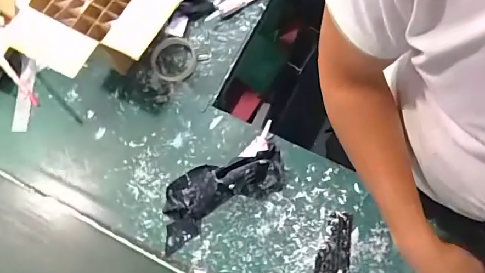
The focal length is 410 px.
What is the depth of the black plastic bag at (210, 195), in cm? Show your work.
Edges: (166, 227), (281, 158)
Real size ≈ 22.7 cm
Apparent size = √((281 - 166)² + (227 - 158)²) = 134 px
Distance = focal length × real size / apparent size = 410 × 22.7 / 134 = 69.5 cm
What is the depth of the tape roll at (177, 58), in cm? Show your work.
Edges: (149, 60), (197, 60)
Real size ≈ 9.2 cm
Apparent size = 197 - 149 = 48 px
Distance = focal length × real size / apparent size = 410 × 9.2 / 48 = 78.6 cm
